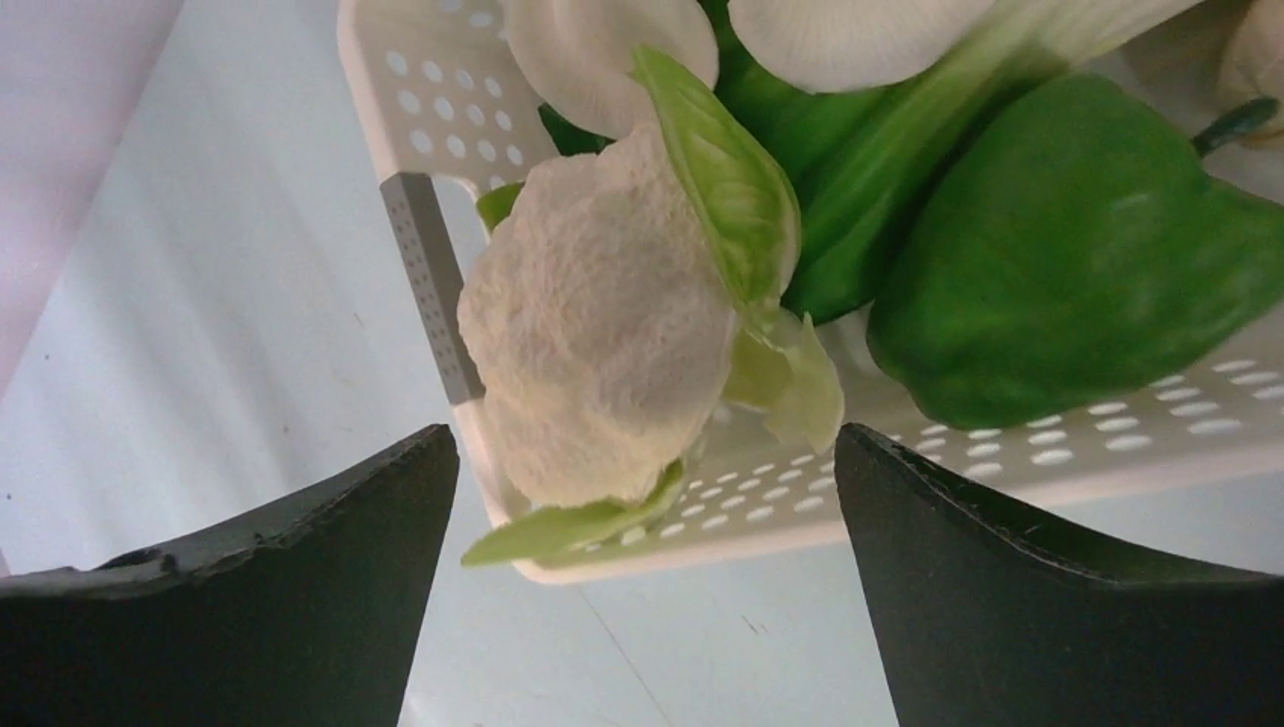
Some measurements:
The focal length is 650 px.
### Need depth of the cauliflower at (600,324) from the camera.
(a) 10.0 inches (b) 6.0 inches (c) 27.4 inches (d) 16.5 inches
(b)

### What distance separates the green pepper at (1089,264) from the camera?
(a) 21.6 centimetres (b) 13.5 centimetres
(b)

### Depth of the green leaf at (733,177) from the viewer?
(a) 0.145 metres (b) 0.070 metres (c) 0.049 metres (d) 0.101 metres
(a)

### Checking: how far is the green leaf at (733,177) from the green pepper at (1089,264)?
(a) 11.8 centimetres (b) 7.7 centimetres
(b)

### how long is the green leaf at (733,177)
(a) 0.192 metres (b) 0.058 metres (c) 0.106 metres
(b)

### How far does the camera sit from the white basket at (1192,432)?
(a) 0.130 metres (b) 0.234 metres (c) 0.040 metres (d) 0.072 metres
(a)

